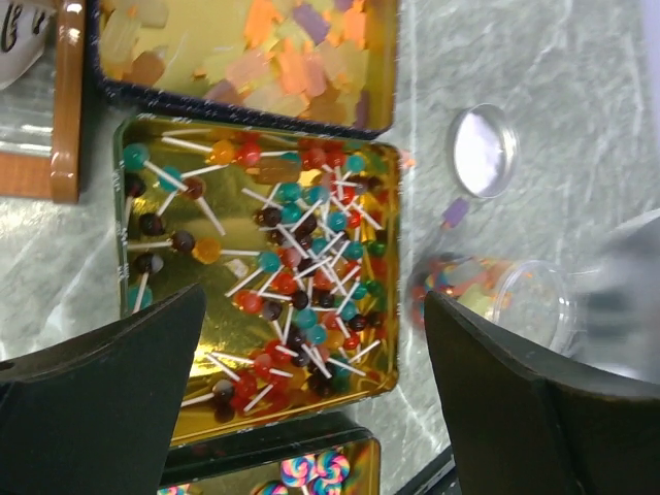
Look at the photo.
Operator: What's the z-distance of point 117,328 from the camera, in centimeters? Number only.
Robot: 10
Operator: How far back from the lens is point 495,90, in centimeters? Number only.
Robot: 39
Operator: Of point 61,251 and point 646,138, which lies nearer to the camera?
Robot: point 61,251
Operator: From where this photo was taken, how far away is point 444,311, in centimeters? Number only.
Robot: 12
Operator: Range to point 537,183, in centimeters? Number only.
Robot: 43
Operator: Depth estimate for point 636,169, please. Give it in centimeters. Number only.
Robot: 53
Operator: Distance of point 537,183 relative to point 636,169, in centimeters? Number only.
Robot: 22
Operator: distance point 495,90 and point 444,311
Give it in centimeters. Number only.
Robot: 34
